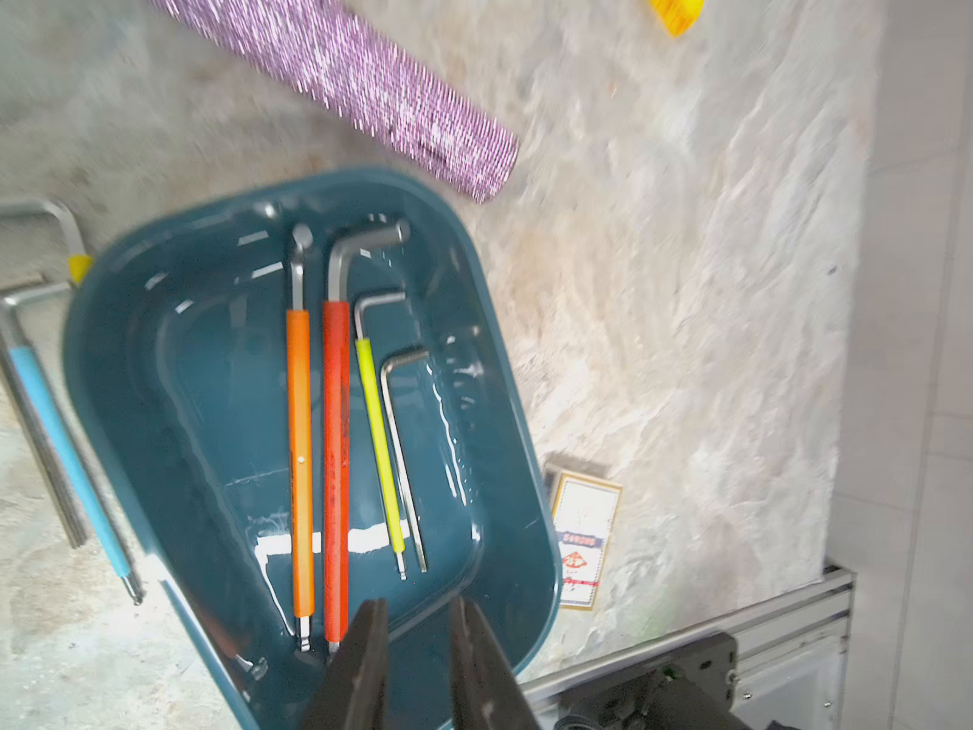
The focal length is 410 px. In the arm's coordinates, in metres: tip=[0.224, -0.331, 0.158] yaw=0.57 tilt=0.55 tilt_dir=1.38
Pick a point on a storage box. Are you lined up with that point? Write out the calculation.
Storage box: pixel (208, 378)
Spot straight below the gripper: (328, 451)
Offset right in the image: about -0.057 m
Offset up in the image: about 0.039 m
Image right, in the arm's axes = (cos(yaw), sin(yaw)) = (cos(0.57), sin(0.57)) = (0.842, 0.540)
Image up, in the arm's axes = (-sin(yaw), cos(yaw)) = (-0.540, 0.842)
Move = offset right * image right + offset up * image up = -0.057 * (0.842, 0.540) + 0.039 * (-0.540, 0.842) = (-0.069, 0.002) m
New position = tip + move = (0.224, -0.331) + (-0.069, 0.002) = (0.155, -0.329) m
Length of the move = sqrt((-0.069)^2 + 0.002^2) = 0.069 m
Lined up (within 0.02 m)? 0.069 >= 0.02, so no
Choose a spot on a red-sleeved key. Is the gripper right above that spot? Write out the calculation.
Red-sleeved key: pixel (335, 467)
Spot straight below the gripper: (328, 451)
Offset right in the image: about 0.004 m
Offset up in the image: about -0.009 m
Image right, in the arm's axes = (cos(yaw), sin(yaw)) = (cos(0.57), sin(0.57)) = (0.842, 0.540)
Image up, in the arm's axes = (-sin(yaw), cos(yaw)) = (-0.540, 0.842)
Move = offset right * image right + offset up * image up = 0.004 * (0.842, 0.540) + (-0.009) * (-0.540, 0.842) = (0.008, -0.005) m
New position = tip + move = (0.224, -0.331) + (0.008, -0.005) = (0.232, -0.336) m
Length of the move = sqrt(0.008^2 + (-0.005)^2) = 0.009 m
Lined up (within 0.02 m)? 0.009 < 0.02, so yes
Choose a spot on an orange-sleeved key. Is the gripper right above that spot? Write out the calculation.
Orange-sleeved key: pixel (299, 467)
Spot straight below the gripper: (328, 451)
Offset right in the image: about -0.015 m
Offset up in the image: about -0.007 m
Image right, in the arm's axes = (cos(yaw), sin(yaw)) = (cos(0.57), sin(0.57)) = (0.842, 0.540)
Image up, in the arm's axes = (-sin(yaw), cos(yaw)) = (-0.540, 0.842)
Move = offset right * image right + offset up * image up = -0.015 * (0.842, 0.540) + (-0.007) * (-0.540, 0.842) = (-0.009, -0.014) m
New position = tip + move = (0.224, -0.331) + (-0.009, -0.014) = (0.215, -0.345) m
Length of the move = sqrt((-0.009)^2 + (-0.014)^2) = 0.017 m
Lined up (within 0.02 m)? 0.017 < 0.02, so yes
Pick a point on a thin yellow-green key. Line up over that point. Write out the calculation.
Thin yellow-green key: pixel (379, 441)
Spot straight below the gripper: (328, 451)
Offset right in the image: about 0.030 m
Offset up in the image: about 0.001 m
Image right, in the arm's axes = (cos(yaw), sin(yaw)) = (cos(0.57), sin(0.57)) = (0.842, 0.540)
Image up, in the arm's axes = (-sin(yaw), cos(yaw)) = (-0.540, 0.842)
Move = offset right * image right + offset up * image up = 0.030 * (0.842, 0.540) + 0.001 * (-0.540, 0.842) = (0.025, 0.017) m
New position = tip + move = (0.224, -0.331) + (0.025, 0.017) = (0.249, -0.314) m
Length of the move = sqrt(0.025^2 + 0.017^2) = 0.030 m
Lined up before moving (within 0.02 m)? 0.030 >= 0.02, so no
